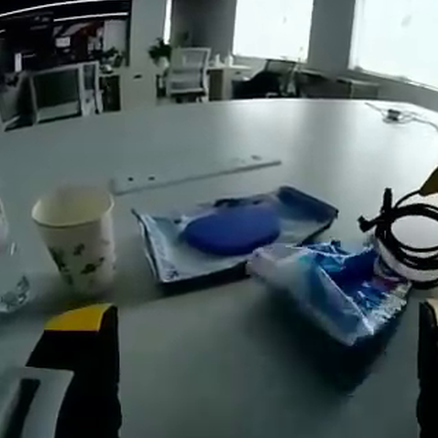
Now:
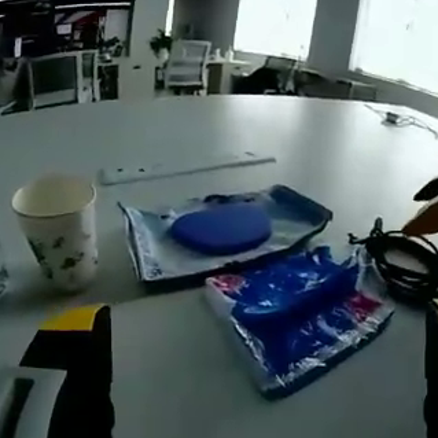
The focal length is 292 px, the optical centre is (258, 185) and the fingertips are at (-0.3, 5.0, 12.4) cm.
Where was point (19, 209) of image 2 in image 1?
[40, 220]
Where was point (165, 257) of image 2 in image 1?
[180, 259]
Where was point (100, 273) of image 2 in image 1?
[119, 278]
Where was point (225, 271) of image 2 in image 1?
[238, 270]
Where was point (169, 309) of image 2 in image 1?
[187, 308]
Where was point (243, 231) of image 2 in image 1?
[253, 231]
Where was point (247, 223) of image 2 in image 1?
[257, 223]
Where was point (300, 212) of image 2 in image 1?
[306, 211]
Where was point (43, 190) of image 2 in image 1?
[61, 200]
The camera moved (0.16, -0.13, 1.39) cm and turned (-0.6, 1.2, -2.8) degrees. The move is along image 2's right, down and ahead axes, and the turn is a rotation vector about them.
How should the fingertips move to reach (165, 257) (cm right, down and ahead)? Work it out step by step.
Same point in image 1: (180, 259)
Lens distortion: small
Corrected for the turn = (180, 259) rotated by (0.6, -1.2, 2.8) degrees = (170, 252)
Disparity in x = 170 − 165 = 5 px, too small to triangulate
Estimated depth ≈ 24.8 cm
Right of the camera ≈ -8.4 cm
Down from the camera ≈ 6.5 cm
Offset = (right, down, depth) − fingertips = (-8.4, 6.5, 24.8) − (-0.3, 5.0, 12.4) = (-8.1, 1.5, 12.4) cm
Between the fingers? no
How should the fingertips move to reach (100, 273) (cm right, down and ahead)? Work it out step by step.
Same point in image 1: (119, 278)
Lens distortion: too large to triangulate
Estimated depth ≈ 22.1 cm
Right of the camera ≈ -13.9 cm
Down from the camera ≈ 7.8 cm
Offset = (right, down, depth) − fingertips = (-13.9, 7.8, 22.1) − (-0.3, 5.0, 12.4) = (-13.6, 2.8, 9.7) cm
Between the fingers? no
